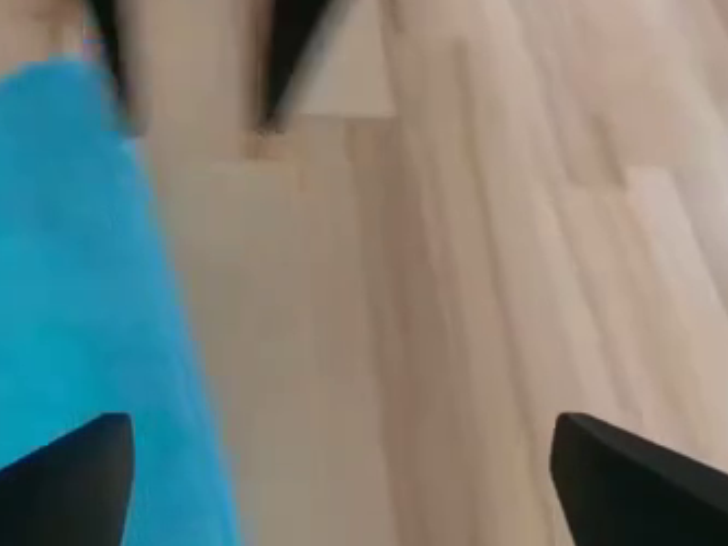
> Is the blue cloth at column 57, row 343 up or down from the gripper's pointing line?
The gripper should go down.
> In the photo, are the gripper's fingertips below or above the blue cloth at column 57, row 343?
In the photo, the gripper's fingertips are below the blue cloth at column 57, row 343.
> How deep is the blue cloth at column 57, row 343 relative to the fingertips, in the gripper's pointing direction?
Approximately 92 mm.
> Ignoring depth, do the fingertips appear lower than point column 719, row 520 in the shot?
No.
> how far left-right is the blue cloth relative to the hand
Roughly 77 mm left for the blue cloth.
